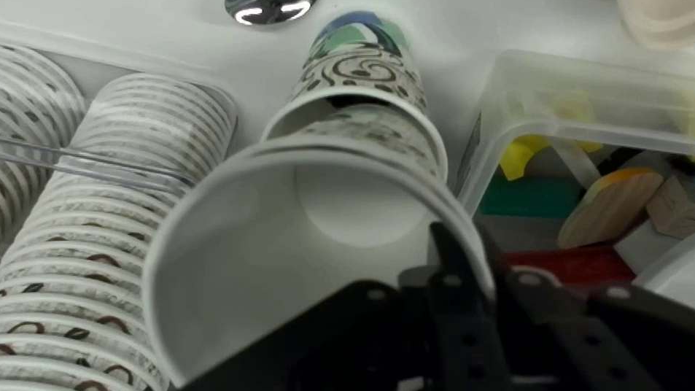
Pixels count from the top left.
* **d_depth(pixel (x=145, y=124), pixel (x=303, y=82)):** 0.061 m.
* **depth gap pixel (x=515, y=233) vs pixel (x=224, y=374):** 0.303 m.
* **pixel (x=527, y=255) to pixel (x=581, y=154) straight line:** 0.098 m.
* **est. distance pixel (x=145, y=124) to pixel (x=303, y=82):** 0.114 m.
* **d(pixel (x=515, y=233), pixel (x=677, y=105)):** 0.139 m.
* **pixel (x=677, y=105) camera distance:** 0.303 m.
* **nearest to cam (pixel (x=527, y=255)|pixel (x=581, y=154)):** Pixel (x=581, y=154).
